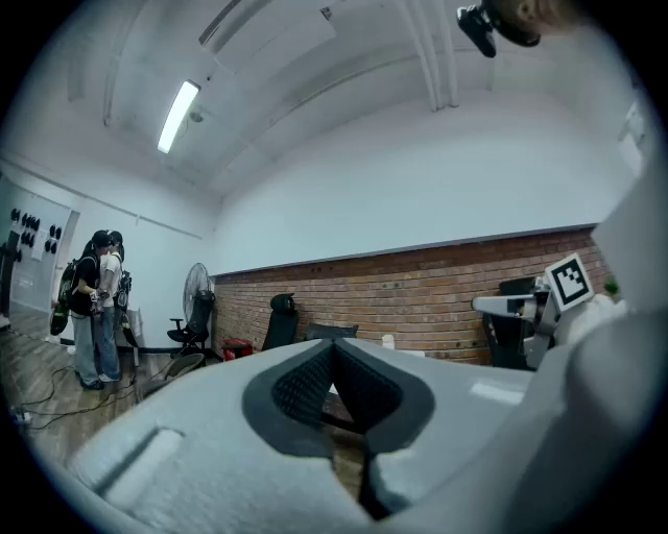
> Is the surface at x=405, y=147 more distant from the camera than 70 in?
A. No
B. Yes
A
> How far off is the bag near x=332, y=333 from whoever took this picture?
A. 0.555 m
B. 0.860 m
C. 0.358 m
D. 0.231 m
B
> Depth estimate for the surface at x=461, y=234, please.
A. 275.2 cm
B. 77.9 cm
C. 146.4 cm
B
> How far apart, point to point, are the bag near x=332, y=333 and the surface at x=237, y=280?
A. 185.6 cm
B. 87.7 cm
A
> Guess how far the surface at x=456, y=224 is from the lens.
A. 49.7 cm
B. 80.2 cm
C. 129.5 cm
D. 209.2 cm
B
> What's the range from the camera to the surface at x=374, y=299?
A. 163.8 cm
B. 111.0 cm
B
